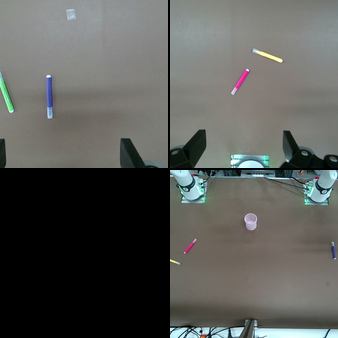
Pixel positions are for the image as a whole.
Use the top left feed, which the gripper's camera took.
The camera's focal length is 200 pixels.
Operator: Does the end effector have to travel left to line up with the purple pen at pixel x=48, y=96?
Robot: yep
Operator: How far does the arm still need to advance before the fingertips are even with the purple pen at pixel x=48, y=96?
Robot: Approx. 0.422 m.
